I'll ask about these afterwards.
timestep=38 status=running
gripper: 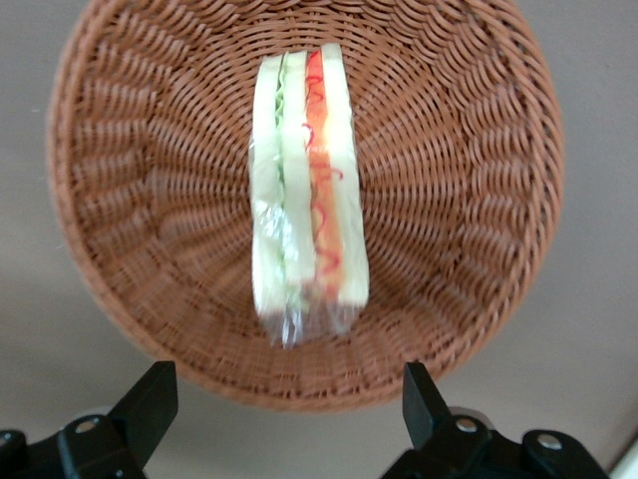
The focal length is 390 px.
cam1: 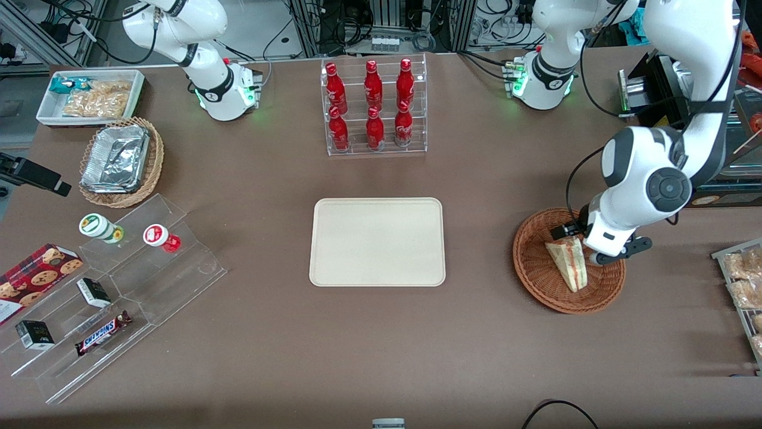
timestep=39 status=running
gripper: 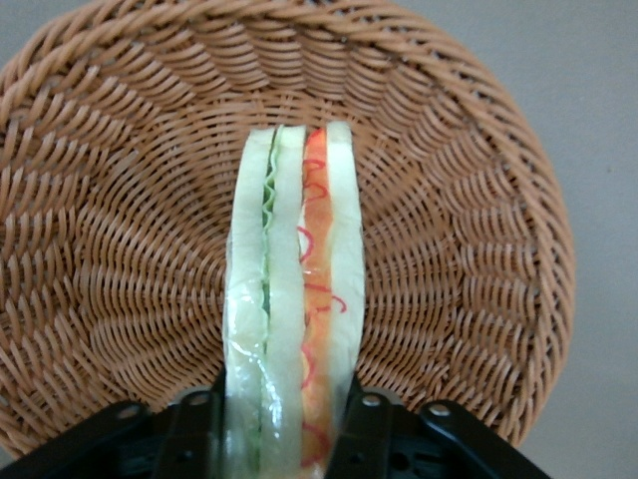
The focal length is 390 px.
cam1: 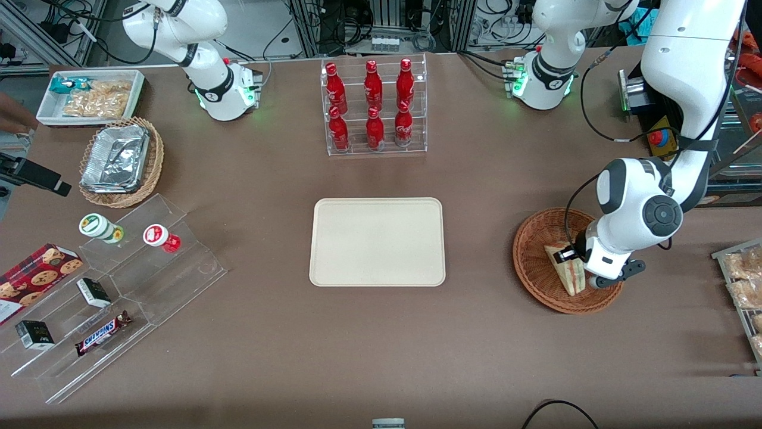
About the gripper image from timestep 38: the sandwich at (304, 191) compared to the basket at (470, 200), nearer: sandwich
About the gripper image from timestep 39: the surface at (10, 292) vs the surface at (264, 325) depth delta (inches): 2.8
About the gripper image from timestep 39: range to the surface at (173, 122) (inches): 7.7
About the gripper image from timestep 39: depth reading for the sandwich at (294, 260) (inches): 5.2
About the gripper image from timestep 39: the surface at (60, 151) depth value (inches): 7.2
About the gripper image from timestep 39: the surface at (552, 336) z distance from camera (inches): 7.1
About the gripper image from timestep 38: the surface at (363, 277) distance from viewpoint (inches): 7.2
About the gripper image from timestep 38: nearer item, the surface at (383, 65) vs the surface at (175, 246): surface at (383, 65)
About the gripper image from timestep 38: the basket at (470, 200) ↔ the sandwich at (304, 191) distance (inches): 5.1
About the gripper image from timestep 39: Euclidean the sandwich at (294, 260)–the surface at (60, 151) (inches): 5.3
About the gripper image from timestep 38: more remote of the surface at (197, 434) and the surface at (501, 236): surface at (197, 434)
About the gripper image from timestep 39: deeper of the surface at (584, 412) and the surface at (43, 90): surface at (584, 412)
